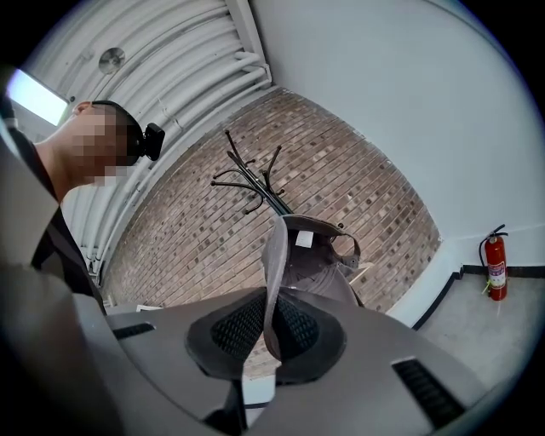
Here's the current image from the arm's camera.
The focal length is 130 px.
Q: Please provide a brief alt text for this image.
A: A wide-angle view of a room with a coat stand, a person at the left and a red cylinder on the floor at the right.
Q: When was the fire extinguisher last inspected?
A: The photo does not show when the fire extinguisher was last inspected.
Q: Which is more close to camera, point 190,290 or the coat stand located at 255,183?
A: coat stand located at 255,183
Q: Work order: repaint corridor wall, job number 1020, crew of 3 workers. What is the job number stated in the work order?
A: The job number stated in the work order is 1020.
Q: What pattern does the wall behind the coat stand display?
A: A brick pattern
